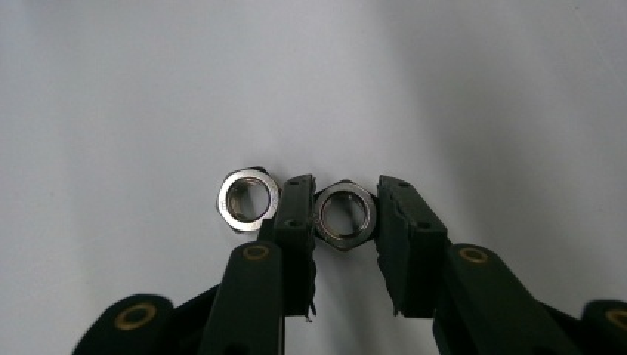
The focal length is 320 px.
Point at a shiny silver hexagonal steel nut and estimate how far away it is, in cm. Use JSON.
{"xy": [244, 178], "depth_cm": 10.9}
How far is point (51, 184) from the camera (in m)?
0.125
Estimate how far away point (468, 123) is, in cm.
11.5
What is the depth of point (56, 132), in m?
0.130
